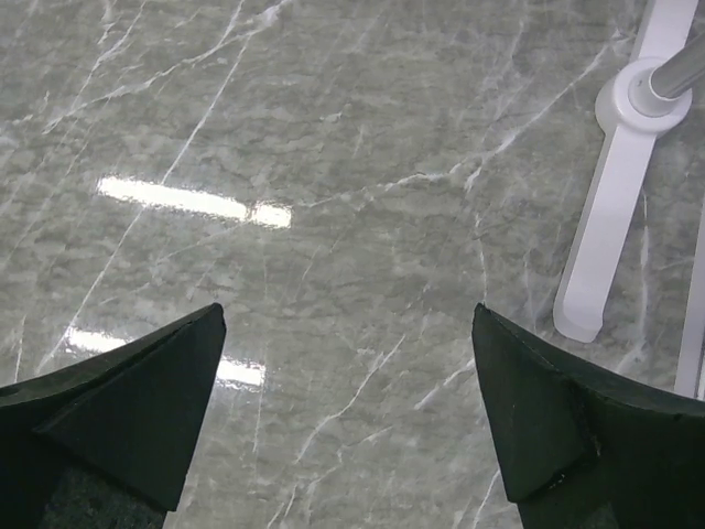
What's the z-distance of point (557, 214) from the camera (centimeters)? The range from the camera to point (557, 214) is 33.8 cm.
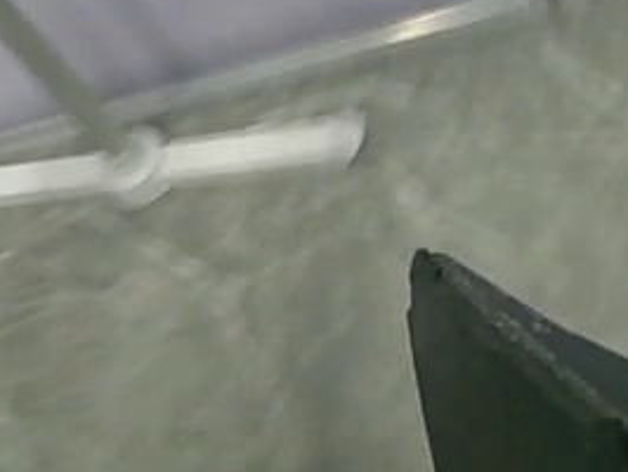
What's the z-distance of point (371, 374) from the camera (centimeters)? The range from the camera to point (371, 374) is 58.7 cm.
